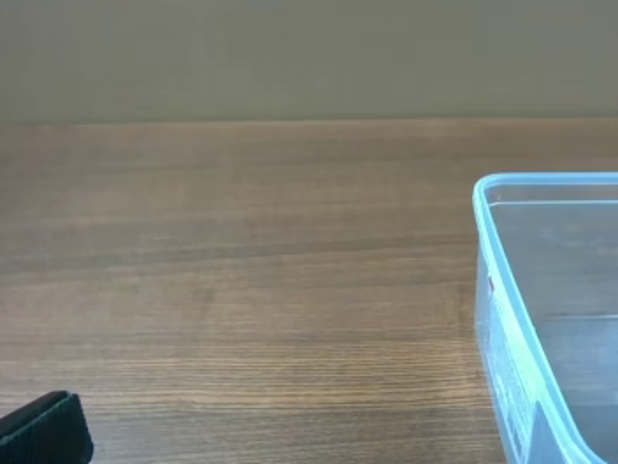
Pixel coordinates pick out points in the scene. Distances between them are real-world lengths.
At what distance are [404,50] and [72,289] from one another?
15.24 inches

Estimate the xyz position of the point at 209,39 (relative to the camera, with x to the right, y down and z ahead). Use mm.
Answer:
(-100, -196, 588)

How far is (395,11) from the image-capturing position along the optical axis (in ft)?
1.833

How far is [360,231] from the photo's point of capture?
0.440 meters

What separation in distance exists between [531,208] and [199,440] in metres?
0.210

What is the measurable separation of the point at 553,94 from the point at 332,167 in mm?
270

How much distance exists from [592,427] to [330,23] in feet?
1.450

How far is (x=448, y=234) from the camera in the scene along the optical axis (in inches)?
16.87

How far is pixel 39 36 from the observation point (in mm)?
596

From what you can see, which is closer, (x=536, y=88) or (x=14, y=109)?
(x=536, y=88)

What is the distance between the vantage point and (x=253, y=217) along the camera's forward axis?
0.465m

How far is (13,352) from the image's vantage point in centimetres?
35.4

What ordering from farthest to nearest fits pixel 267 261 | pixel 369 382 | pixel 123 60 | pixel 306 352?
pixel 123 60
pixel 267 261
pixel 306 352
pixel 369 382

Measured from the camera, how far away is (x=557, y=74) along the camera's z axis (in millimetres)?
584

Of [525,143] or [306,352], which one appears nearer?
[306,352]

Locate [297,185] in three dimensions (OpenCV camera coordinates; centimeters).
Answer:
(-0.9, -4.1, 50.2)

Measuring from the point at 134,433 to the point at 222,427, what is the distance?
0.145 ft

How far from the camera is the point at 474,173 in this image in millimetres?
506

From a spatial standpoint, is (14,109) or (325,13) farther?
(14,109)

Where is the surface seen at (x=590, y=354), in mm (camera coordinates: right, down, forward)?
(164, 71, 319)

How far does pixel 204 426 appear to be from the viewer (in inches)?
11.82

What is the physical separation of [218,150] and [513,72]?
319 mm

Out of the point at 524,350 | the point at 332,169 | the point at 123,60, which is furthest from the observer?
the point at 123,60
